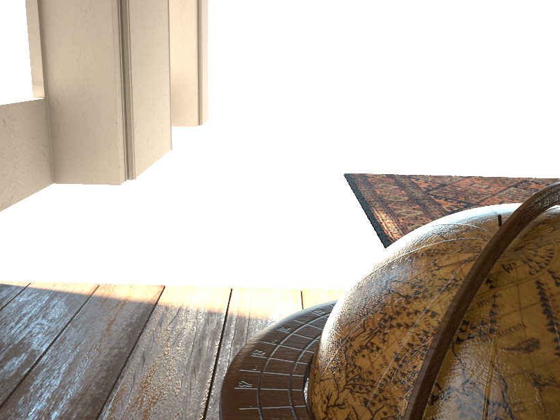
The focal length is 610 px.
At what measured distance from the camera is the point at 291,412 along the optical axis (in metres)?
1.19

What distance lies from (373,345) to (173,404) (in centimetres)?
217

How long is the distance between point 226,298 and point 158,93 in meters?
6.72

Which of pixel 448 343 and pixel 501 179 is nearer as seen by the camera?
pixel 448 343

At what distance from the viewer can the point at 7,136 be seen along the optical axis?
6865mm

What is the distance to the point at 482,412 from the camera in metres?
0.91

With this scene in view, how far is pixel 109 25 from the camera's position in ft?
25.7

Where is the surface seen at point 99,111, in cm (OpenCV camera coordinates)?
(-238, -129, 808)

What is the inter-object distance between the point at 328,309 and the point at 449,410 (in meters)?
0.79

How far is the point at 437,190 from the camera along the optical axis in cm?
841

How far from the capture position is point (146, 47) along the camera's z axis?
9.39 meters

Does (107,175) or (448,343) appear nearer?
(448,343)

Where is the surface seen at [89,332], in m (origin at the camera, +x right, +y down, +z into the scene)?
(-1.19, 0.77, 3.77)

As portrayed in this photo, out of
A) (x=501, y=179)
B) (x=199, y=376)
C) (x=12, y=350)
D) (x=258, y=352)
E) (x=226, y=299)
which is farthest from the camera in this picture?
(x=501, y=179)

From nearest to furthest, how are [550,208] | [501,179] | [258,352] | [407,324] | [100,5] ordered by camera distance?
[407,324], [550,208], [258,352], [100,5], [501,179]

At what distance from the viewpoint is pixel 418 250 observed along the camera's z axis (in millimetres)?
1171

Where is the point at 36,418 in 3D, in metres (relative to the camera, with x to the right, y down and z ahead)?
(-1.15, 0.99, 2.84)

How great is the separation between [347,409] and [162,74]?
10.2 m

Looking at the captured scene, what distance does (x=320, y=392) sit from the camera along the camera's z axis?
46.4 inches

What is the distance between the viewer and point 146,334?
3773mm

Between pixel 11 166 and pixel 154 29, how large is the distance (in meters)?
4.00

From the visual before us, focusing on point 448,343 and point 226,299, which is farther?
point 226,299

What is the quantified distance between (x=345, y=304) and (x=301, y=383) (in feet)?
0.69
